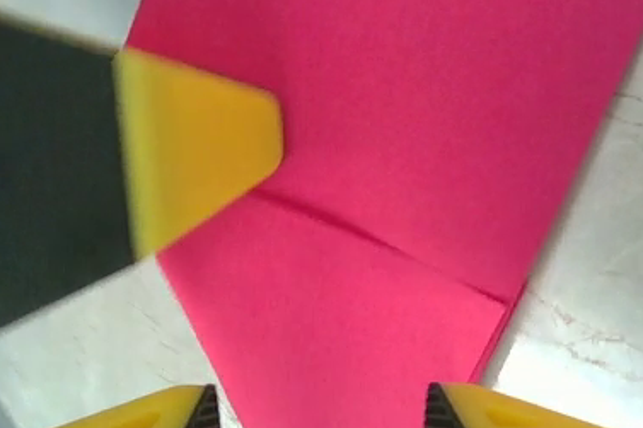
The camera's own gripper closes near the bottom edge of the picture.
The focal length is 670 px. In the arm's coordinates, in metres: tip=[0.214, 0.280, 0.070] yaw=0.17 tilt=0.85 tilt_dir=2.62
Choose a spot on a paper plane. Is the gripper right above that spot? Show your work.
Paper plane: at (456, 11)
Where the gripper would land: (520, 341)
Error right in the image ≈ -0.009 m
Error up in the image ≈ 0.070 m
Image right, in the arm's axes = (cos(yaw), sin(yaw)) = (cos(0.17), sin(0.17)) = (0.986, 0.169)
Image up, in the arm's axes = (-sin(yaw), cos(yaw)) = (-0.169, 0.986)
Move = error right × image right + error up × image up = -0.009 × (0.986, 0.169) + 0.070 × (-0.169, 0.986) = (-0.021, 0.067) m
Target = tip + move = (0.214, 0.280) + (-0.021, 0.067) = (0.193, 0.347) m
Length of the move = √((-0.021)² + 0.067²) = 0.070 m
Lined up (within 0.02 m)? 0.070 ≥ 0.02, so no
